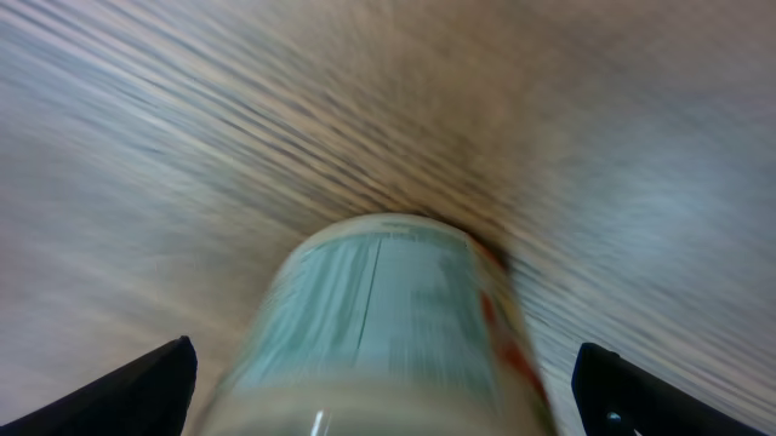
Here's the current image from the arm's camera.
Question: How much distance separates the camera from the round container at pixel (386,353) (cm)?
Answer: 6.7

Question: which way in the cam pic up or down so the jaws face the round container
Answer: up

